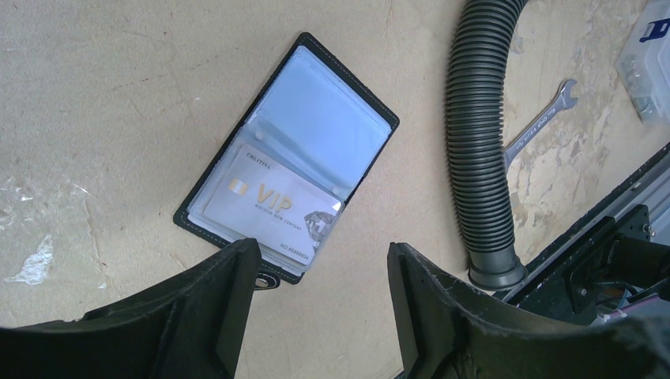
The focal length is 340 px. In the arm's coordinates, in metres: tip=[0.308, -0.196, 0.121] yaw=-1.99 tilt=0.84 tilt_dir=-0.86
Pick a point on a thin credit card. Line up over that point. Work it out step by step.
Thin credit card: at (266, 203)
Going straight down, the gripper lands at: (266, 213)
Offset right in the picture: about 0.000 m
Offset up in the picture: about 0.007 m
Picture right, in the arm's axes = (cos(yaw), sin(yaw)) = (cos(-1.99), sin(-1.99)) = (-0.407, -0.913)
Picture up, in the arm's axes = (-sin(yaw), cos(yaw)) = (0.913, -0.407)
Move = offset right * picture right + offset up * picture up = 0.000 * (-0.407, -0.913) + 0.007 * (0.913, -0.407) = (0.006, -0.003) m
Target = tip + move = (0.308, -0.196) + (0.006, -0.003) = (0.314, -0.199) m
Length of the move = sqrt(0.006^2 + (-0.003)^2) = 0.007 m
Lined up already (within 0.02 m)? 0.007 < 0.02, so yes
